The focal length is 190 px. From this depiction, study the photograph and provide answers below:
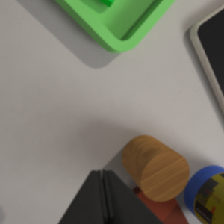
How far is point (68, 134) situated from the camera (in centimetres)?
17.0

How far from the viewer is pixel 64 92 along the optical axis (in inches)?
6.33

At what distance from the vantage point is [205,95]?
209 mm

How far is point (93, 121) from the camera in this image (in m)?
0.175

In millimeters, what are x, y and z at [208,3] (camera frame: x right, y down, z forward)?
(86, -101, 187)

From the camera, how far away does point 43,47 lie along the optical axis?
0.482 feet

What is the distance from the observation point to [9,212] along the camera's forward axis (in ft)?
0.550

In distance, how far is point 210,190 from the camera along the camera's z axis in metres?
0.205

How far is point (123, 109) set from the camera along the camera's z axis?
0.599 ft

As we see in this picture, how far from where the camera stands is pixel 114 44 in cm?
14.9
